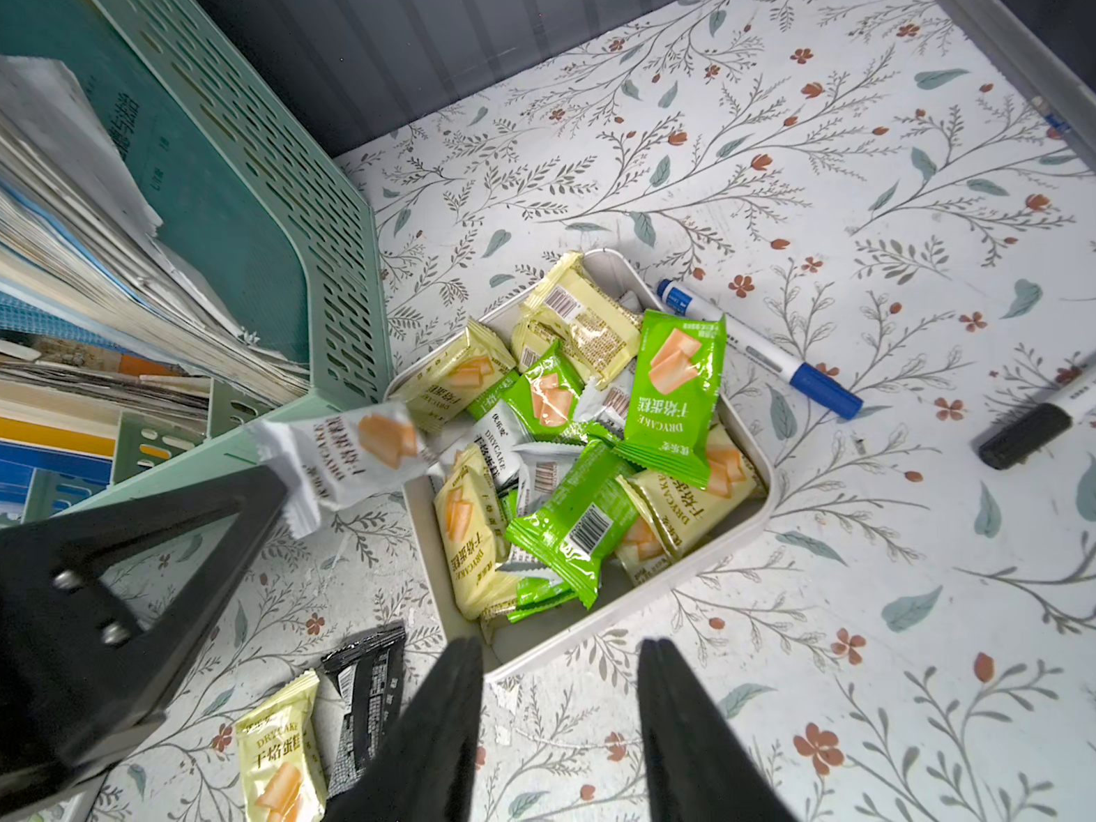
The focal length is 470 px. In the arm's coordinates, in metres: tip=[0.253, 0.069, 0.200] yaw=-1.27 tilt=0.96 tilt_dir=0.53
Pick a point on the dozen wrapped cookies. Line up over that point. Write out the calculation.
Dozen wrapped cookies: pixel (675, 383)
Where the gripper would land: (672, 653)
Error right in the image ≈ 0.020 m
Error up in the image ≈ 0.118 m
Image right, in the arm's axes = (cos(yaw), sin(yaw)) = (cos(-1.27), sin(-1.27)) = (0.296, -0.955)
Image up, in the arm's axes = (-sin(yaw), cos(yaw)) = (0.955, 0.296)
Move = error right × image right + error up × image up = 0.020 × (0.296, -0.955) + 0.118 × (0.955, 0.296) = (0.119, 0.016) m
Goal = tip + move = (0.253, 0.069) + (0.119, 0.016) = (0.372, 0.085) m
Length of the move = √(0.119² + 0.016²) = 0.120 m
Lined up to begin with (within 0.02 m)? 0.120 ≥ 0.02, so no
